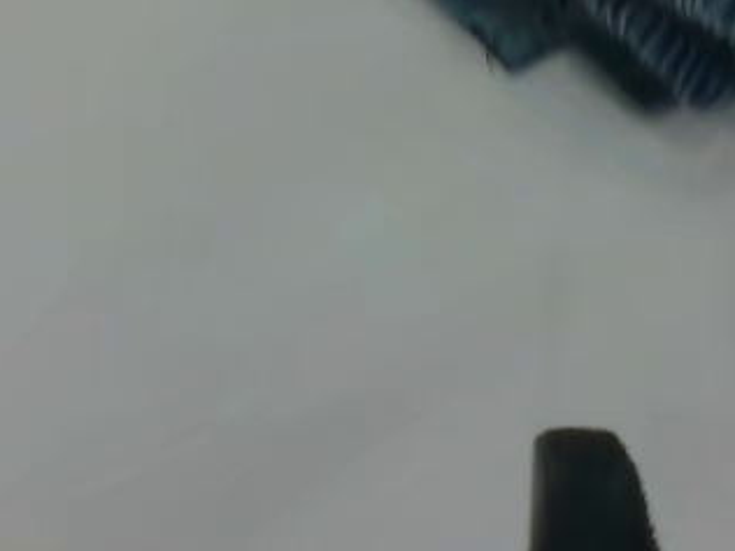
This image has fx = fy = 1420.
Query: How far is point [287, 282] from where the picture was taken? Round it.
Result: Maybe 0.52 meters.
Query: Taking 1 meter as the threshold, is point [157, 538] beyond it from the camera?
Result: no
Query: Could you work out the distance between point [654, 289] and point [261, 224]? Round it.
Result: That's roughly 0.15 meters.
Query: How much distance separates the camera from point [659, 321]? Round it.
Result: Around 0.50 meters.
